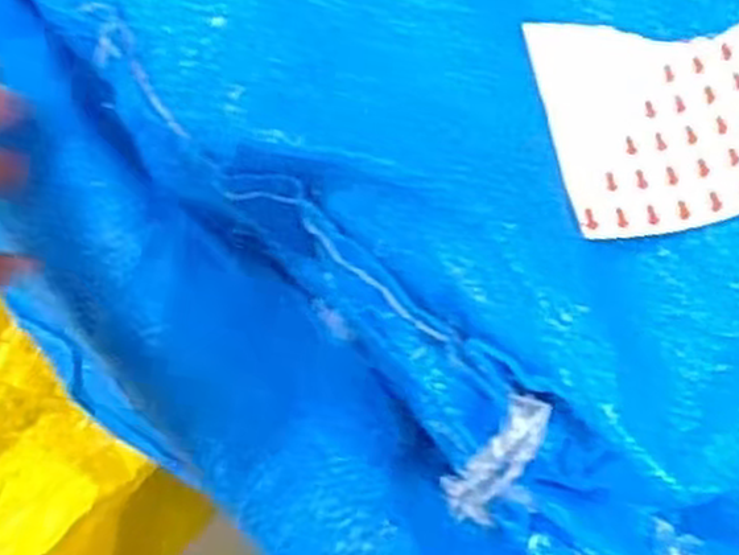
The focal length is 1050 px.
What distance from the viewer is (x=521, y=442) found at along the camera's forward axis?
11.05 inches

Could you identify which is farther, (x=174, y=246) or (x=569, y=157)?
(x=174, y=246)

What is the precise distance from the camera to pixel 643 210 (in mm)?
290

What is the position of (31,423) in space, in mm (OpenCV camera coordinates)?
(-207, 90, 667)

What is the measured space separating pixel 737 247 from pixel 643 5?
0.09m

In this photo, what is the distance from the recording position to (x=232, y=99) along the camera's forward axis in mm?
310

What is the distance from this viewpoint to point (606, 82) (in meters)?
0.31

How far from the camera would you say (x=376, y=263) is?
0.31 meters

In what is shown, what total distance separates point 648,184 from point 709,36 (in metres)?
0.06

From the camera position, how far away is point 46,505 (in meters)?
0.61

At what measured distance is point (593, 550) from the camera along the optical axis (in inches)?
11.78

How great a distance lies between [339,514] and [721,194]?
5.65 inches

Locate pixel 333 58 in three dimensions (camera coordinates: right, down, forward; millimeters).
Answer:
(-10, -64, 309)

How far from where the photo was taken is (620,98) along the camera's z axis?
309mm

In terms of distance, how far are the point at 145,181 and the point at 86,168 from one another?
22mm

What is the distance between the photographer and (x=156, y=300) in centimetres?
34.0

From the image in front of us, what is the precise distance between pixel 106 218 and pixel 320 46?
0.09 m

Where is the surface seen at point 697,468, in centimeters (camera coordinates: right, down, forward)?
(8.3, 4.8, 25.7)

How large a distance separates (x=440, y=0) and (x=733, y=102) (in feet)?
0.31
